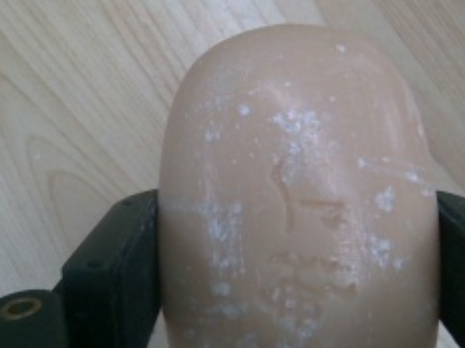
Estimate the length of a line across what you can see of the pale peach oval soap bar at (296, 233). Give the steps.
Actual size ~ 4.9 cm
Edge pixels: (160, 233), (437, 233)
Apparent size = 437 - 160 = 277 px
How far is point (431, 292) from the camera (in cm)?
7.7
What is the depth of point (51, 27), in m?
0.157
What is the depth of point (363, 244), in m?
0.069
